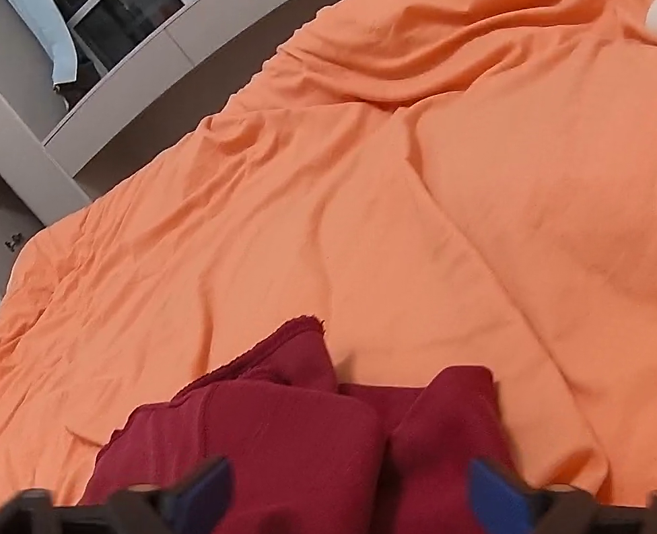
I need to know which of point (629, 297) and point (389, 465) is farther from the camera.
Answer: point (629, 297)
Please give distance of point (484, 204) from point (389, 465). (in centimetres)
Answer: 17.5
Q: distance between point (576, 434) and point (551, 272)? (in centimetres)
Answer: 8.9
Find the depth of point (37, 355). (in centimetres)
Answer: 86.9
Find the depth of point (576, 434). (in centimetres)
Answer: 15.7
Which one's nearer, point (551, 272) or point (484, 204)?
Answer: point (551, 272)
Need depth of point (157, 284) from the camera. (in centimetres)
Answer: 64.5
